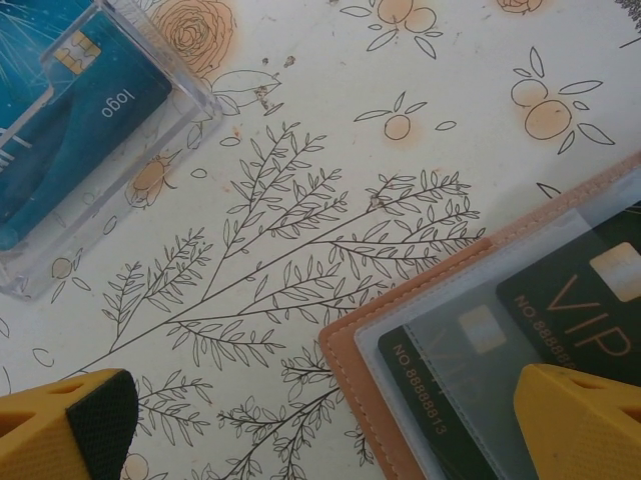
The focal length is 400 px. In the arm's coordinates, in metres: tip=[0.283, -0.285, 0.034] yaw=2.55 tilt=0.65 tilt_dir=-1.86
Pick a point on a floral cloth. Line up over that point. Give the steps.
Floral cloth: at (331, 120)
Spot straight below the gripper: (342, 371)
Offset right in the image ≈ -0.002 m
Offset up in the image ≈ 0.080 m
Image right, in the arm's axes = (cos(yaw), sin(yaw)) = (cos(2.55), sin(2.55)) = (-0.830, 0.558)
Image up, in the arm's axes = (-sin(yaw), cos(yaw)) = (-0.558, -0.830)
Move = offset right × image right + offset up × image up = -0.002 × (-0.830, 0.558) + 0.080 × (-0.558, -0.830) = (-0.043, -0.068) m
New position = tip + move = (0.283, -0.285) + (-0.043, -0.068) = (0.240, -0.353) m
Length of the move = √((-0.043)² + (-0.068)²) = 0.080 m
Lined up already (within 0.02 m)? 0.080 ≥ 0.02, so no
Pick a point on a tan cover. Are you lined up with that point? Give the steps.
Tan cover: at (351, 380)
Spot straight below the gripper: (342, 371)
Offset right in the image ≈ 0.003 m
Offset up in the image ≈ -0.002 m
Image right, in the arm's axes = (cos(yaw), sin(yaw)) = (cos(2.55), sin(2.55)) = (-0.830, 0.558)
Image up, in the arm's axes = (-sin(yaw), cos(yaw)) = (-0.558, -0.830)
Move = offset right × image right + offset up × image up = 0.003 × (-0.830, 0.558) + (-0.002) × (-0.558, -0.830) = (-0.001, 0.003) m
New position = tip + move = (0.283, -0.285) + (-0.001, 0.003) = (0.282, -0.282) m
Length of the move = √((-0.001)² + 0.003²) = 0.003 m
Lined up (within 0.02 m)? 0.003 < 0.02, so yes
